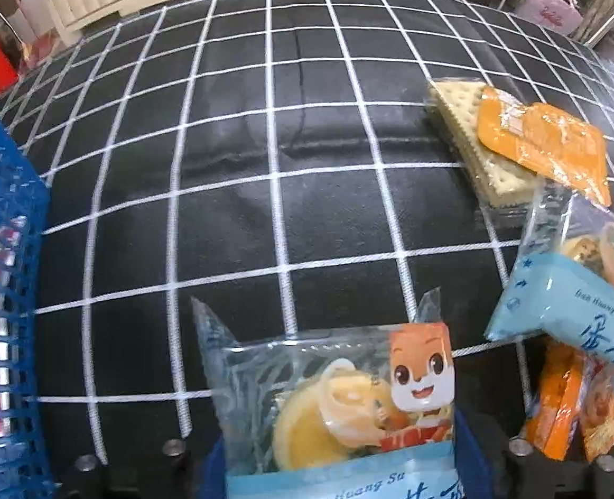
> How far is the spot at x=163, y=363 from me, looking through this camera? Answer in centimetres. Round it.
11
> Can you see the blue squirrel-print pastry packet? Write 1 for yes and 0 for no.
1
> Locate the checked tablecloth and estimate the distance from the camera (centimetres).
x=245, y=218, 13 centimetres
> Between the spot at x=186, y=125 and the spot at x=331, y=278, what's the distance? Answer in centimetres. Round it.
11
